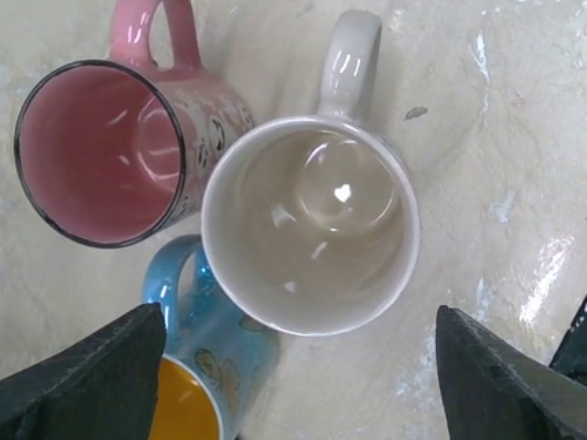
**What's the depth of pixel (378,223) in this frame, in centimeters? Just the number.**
35.9

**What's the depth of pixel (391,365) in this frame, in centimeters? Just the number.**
39.1

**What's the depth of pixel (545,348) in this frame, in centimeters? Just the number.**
36.6

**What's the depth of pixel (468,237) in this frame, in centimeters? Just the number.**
36.3

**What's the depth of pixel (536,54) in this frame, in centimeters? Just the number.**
33.3

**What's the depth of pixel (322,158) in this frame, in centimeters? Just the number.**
36.9

